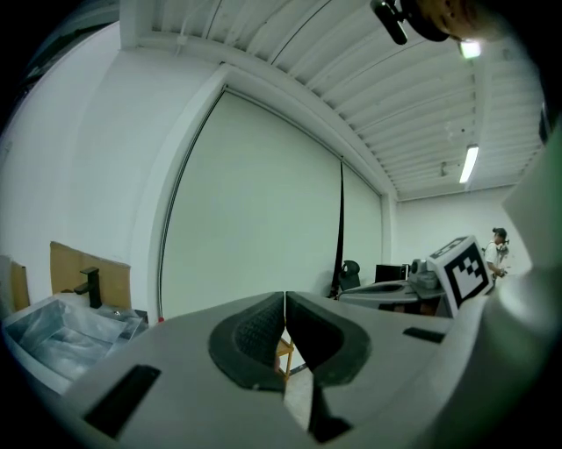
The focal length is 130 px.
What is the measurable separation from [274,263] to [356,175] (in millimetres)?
2193

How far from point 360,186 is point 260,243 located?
7.219 feet

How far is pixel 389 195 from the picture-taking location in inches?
109.51

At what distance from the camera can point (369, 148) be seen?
77.72 inches

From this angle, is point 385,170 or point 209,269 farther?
point 385,170

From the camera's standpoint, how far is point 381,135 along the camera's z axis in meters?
1.607

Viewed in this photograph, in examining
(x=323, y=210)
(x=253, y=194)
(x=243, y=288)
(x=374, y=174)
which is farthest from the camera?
(x=374, y=174)

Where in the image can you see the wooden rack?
[288,351]

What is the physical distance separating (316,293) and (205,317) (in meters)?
1.546

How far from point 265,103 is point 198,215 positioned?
53.58 inches

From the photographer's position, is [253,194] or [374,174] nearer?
[253,194]

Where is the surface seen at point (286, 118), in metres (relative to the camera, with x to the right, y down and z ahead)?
(0.050, -1.224, 1.293)

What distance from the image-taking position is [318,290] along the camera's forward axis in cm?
137.9

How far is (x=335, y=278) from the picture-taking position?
155.3 centimetres

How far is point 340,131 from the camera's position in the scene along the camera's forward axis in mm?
1536

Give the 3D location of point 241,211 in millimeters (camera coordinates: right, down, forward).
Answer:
(-299, -90, 948)

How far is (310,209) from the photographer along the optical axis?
1387mm

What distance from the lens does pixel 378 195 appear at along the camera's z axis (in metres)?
2.846
